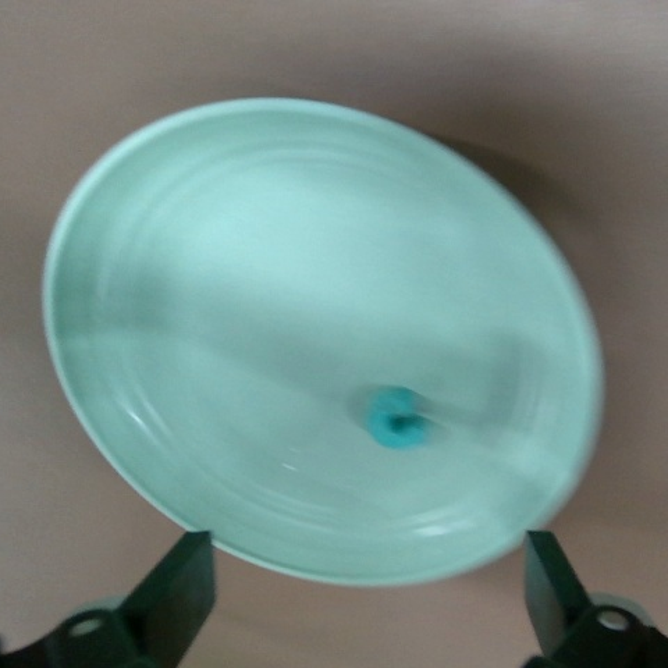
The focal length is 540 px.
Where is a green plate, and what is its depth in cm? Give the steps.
Position in the image: (166, 279)
Edge pixels: (70, 199), (575, 485)
Apparent size = sqrt((575 - 70)^2 + (485 - 199)^2) = 580 px
Real size ≈ 19.4 cm
Distance = focal length * real size / apparent size = 540 * 19.4 / 580 = 18.1 cm
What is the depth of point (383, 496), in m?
0.232
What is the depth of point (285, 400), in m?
0.218
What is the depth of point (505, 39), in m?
0.153
